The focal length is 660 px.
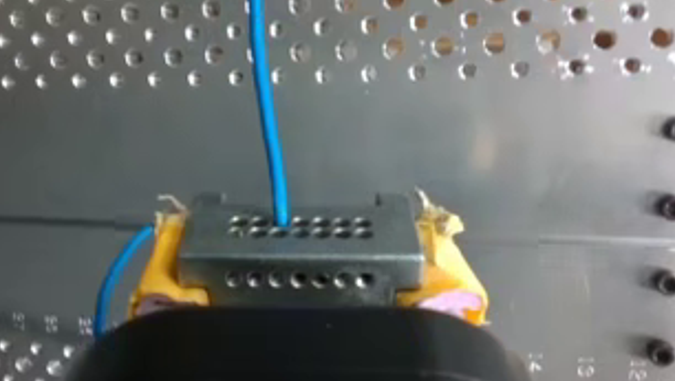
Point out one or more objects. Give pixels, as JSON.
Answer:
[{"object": "grey connector", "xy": [296, 243]}, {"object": "blue cable", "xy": [265, 69]}]

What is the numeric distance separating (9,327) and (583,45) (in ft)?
1.021

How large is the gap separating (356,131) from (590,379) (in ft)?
0.473

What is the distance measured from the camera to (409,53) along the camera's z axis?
0.277 m

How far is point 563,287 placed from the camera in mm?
281

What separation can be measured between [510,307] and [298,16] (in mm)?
154

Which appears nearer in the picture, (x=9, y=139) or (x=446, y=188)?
(x=446, y=188)

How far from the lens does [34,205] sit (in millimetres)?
329

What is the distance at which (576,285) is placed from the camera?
27.9cm

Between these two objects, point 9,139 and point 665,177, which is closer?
point 665,177

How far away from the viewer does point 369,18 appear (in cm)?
27.8

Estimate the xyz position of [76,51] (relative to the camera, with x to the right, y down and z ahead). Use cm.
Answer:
(-12.4, -6.6, 30.8)

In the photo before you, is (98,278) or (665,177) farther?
(98,278)

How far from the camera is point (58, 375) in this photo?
344 millimetres

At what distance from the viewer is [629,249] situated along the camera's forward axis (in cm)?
27.3

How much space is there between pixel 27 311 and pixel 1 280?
0.022 metres

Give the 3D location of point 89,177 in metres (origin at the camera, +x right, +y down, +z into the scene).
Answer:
(-0.122, -0.007, 0.319)

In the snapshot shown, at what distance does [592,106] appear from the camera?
0.266 meters
